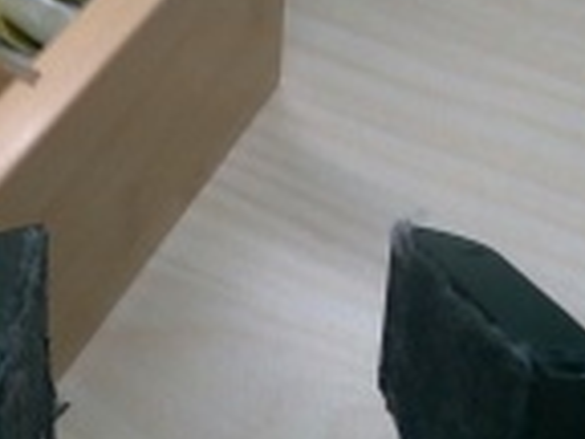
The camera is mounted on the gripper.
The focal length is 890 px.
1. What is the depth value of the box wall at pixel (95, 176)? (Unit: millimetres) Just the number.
174
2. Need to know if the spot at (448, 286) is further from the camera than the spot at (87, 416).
No.
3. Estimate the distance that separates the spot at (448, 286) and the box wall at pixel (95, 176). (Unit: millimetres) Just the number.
105
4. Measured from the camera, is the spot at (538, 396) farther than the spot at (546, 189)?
No.
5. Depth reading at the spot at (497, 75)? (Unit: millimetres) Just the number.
260
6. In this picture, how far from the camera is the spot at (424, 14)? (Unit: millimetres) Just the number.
273
